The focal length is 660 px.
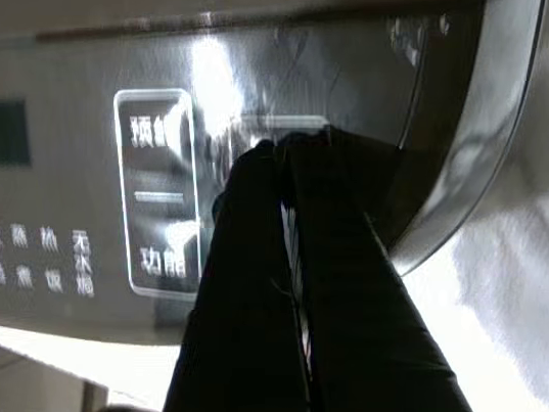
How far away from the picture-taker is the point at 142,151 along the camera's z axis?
0.459 ft

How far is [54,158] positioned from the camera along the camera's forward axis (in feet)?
0.49

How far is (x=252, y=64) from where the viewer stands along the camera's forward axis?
0.12 metres

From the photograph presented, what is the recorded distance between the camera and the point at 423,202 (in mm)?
123

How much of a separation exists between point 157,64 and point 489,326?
0.727ft

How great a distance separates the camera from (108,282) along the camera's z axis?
153mm

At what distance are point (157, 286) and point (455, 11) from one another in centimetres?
8.4

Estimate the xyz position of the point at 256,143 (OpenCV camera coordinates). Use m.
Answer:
(-0.004, -0.012, 0.129)

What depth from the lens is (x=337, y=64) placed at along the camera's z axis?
0.391 ft

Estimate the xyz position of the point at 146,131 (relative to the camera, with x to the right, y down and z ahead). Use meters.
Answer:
(-0.027, -0.016, 0.138)

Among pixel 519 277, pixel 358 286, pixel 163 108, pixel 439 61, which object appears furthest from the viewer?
pixel 519 277

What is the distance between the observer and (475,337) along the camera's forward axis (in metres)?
0.30

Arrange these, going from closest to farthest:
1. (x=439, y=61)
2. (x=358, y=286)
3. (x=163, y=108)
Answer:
(x=358, y=286) → (x=439, y=61) → (x=163, y=108)

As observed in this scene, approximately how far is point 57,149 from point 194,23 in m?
0.05

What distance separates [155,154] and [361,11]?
0.171 feet

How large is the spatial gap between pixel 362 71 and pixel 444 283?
0.20 m

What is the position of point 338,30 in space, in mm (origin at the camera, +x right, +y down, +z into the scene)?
(11, -31, 117)

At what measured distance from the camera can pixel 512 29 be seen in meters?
0.13

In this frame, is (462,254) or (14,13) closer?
(14,13)

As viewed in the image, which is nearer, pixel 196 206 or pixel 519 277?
pixel 196 206

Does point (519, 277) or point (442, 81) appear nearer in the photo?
point (442, 81)

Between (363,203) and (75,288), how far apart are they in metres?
0.08

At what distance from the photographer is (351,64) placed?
0.12 metres
